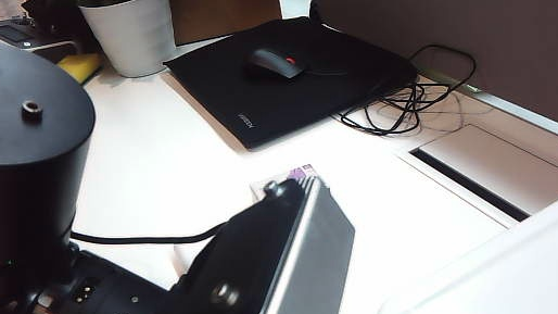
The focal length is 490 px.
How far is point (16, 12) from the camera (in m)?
1.121
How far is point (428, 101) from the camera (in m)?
0.659
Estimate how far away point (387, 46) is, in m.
0.752
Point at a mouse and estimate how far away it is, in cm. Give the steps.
Position in the image: (264, 61)
Edge pixels: (245, 59), (304, 66)
Span in pixels = √((304 − 245)² + (66 − 59)²) = 59 px
True span ≈ 9.2 cm
Distance = focal length × true span / span in pixels = 490 × 9.2 / 59 = 76.4 cm
